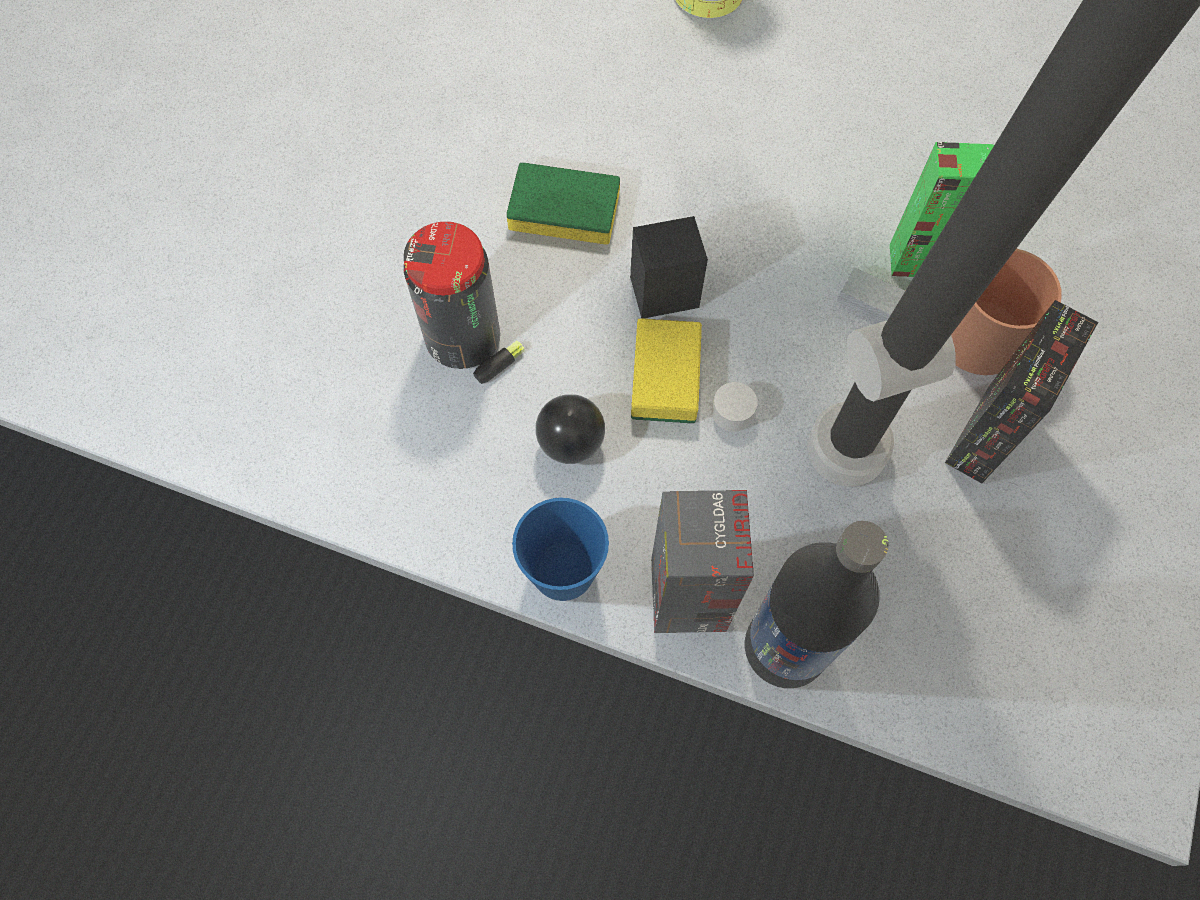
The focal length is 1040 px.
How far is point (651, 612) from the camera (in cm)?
95.9
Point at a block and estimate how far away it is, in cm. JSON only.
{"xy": [870, 295], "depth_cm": 107.1}
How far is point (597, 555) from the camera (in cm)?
93.8
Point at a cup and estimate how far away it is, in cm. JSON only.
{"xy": [560, 547], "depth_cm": 97.9}
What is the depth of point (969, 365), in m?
1.048
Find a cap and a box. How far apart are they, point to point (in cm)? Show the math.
Cap: at (734, 406), depth ~ 101.5 cm
Box: at (667, 266), depth ~ 100.0 cm
Offset in the image plane ~ 14.9 cm
Depth offset = 101.5 - 100.0 = 1.5 cm
Total distance = sqrt(offset in the image plane**2 + depth offset**2) = sqrt(14.9**2 + 1.5**2) = 15.0 cm
